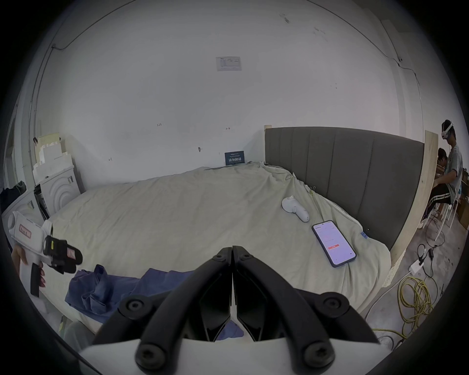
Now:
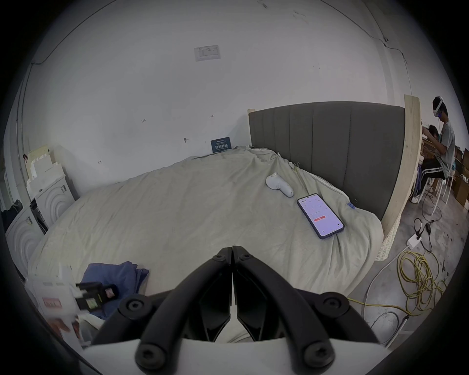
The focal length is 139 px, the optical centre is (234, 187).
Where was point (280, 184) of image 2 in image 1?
[296, 208]
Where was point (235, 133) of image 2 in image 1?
[250, 147]
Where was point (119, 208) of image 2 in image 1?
[127, 211]
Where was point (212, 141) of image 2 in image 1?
[226, 154]
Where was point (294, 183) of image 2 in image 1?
[309, 208]
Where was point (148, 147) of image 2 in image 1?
[161, 152]
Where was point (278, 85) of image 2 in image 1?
[296, 103]
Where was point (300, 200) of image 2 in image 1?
[315, 226]
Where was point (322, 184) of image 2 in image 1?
[338, 211]
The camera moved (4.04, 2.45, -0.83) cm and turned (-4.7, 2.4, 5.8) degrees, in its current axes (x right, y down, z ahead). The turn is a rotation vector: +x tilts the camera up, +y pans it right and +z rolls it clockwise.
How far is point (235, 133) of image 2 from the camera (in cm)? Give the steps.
Match in image 1: (250, 147)
Lens distortion: small
Corrected for the turn = (250, 147) rotated by (4.7, -2.4, -5.8) degrees = (240, 133)
Shift in x = 240 - 235 = 5 px, too small to triangulate
Estimated depth: about 121.7 cm
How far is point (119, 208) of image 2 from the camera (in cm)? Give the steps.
Match in image 1: (127, 211)
Lens distortion: too large to triangulate
Estimated depth: about 54.5 cm
